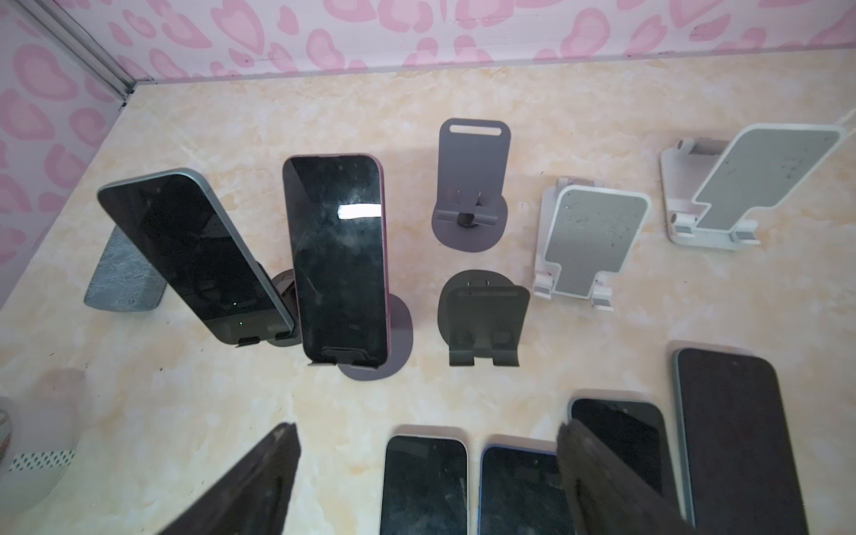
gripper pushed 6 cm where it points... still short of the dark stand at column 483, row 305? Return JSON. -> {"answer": true}
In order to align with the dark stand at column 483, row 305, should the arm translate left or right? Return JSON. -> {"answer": "right"}
